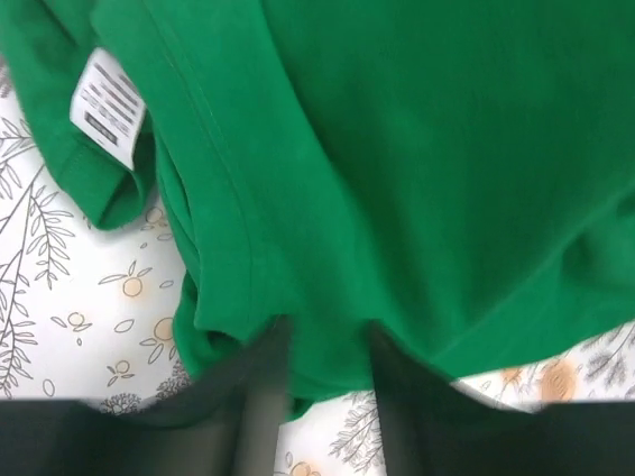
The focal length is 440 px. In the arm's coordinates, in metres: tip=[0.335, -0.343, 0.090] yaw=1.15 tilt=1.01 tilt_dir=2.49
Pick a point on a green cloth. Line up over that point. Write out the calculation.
Green cloth: pixel (457, 173)
Where the gripper would land: (325, 326)
Error right in the picture ≈ 0.021 m
Error up in the picture ≈ 0.041 m
Picture right, in the arm's axes = (cos(yaw), sin(yaw)) = (cos(1.15), sin(1.15)) = (0.408, 0.913)
Picture up, in the arm's axes = (-sin(yaw), cos(yaw)) = (-0.913, 0.408)
Move = error right × picture right + error up × picture up = 0.021 × (0.408, 0.913) + 0.041 × (-0.913, 0.408) = (-0.029, 0.036) m
Goal = tip + move = (0.335, -0.343) + (-0.029, 0.036) = (0.306, -0.307) m
Distance to move = √((-0.029)² + 0.036²) = 0.046 m
Lined up to begin with (within 0.02 m)? 0.046 ≥ 0.02, so no
